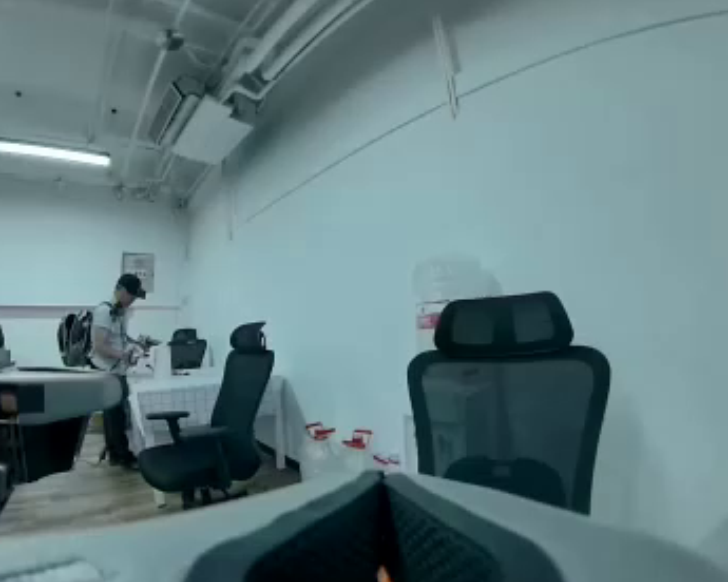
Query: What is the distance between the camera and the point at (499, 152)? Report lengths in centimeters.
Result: 127.2
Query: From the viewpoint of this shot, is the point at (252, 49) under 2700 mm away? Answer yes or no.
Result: yes
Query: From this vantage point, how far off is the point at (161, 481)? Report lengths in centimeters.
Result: 117.2
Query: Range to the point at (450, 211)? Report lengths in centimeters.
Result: 143.3
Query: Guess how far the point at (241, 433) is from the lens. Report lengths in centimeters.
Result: 151.6
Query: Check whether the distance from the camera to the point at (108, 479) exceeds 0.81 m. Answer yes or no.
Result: yes
